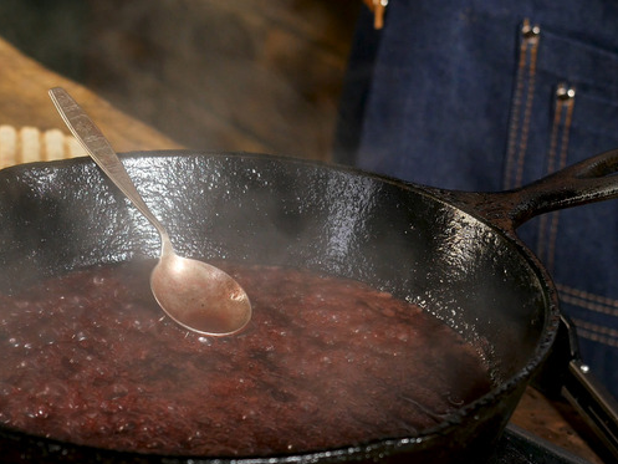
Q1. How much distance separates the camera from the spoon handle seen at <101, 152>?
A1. About 58.5 cm.

